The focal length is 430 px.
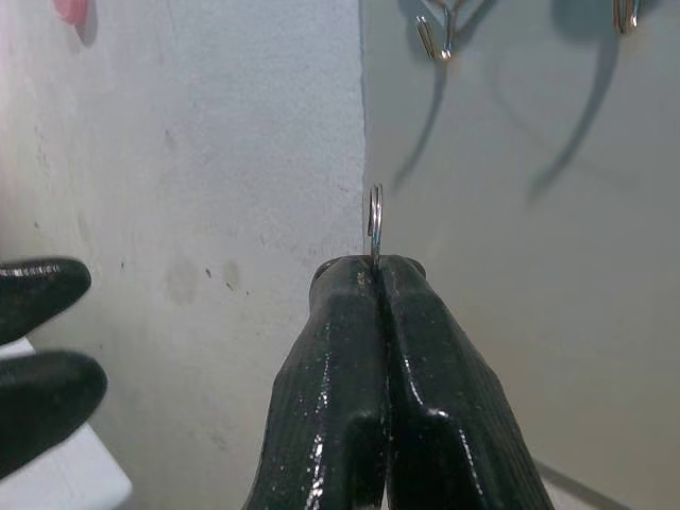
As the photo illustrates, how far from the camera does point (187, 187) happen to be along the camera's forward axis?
1.303 feet

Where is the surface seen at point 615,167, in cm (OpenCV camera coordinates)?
(9.1, -2.8, 14.1)

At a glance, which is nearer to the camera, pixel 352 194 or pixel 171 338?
pixel 352 194

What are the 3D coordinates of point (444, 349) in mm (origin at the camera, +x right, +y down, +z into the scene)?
(16, 14, 64)

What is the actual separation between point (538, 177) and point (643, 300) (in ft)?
0.177

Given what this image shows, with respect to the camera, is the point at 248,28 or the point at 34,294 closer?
the point at 34,294

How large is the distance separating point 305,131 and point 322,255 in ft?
0.250

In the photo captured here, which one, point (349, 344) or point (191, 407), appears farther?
point (191, 407)

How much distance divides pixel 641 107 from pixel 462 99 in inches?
2.48

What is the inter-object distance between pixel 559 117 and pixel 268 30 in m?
0.188

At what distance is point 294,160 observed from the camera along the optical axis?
0.891 ft

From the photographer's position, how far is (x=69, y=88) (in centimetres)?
60.1

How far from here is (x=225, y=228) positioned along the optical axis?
35.9 centimetres

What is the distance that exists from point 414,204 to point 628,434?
12.2cm

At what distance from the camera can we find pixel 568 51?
0.473 feet

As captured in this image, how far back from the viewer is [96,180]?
2.007 feet

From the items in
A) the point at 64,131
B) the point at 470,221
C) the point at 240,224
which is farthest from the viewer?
the point at 64,131

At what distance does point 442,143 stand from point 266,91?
0.465ft

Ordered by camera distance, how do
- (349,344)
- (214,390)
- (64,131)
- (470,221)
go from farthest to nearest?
(64,131)
(214,390)
(470,221)
(349,344)

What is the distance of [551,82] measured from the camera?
150 millimetres

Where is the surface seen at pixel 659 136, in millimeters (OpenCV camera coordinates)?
(98, -35, 131)

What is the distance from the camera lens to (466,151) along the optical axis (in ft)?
0.586

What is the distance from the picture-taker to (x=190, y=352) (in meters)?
0.480
